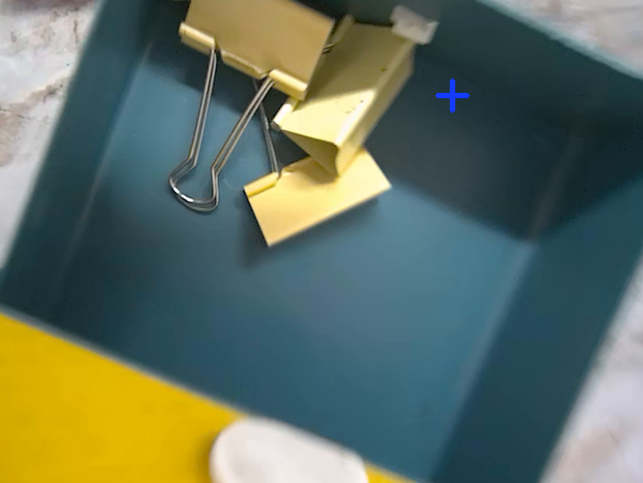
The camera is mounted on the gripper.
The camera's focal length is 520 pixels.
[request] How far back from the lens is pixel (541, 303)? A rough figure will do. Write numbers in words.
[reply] Two hundred thirteen millimetres.
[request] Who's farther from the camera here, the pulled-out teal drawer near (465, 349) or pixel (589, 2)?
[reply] Pixel (589, 2).
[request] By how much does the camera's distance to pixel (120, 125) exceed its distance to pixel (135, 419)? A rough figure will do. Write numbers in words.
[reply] Eighty-three millimetres.
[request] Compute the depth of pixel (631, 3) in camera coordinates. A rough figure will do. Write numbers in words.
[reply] Three hundred four millimetres.
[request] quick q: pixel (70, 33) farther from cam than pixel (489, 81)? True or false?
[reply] True.
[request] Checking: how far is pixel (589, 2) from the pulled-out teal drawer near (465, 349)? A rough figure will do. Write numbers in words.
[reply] One hundred ninety-four millimetres.
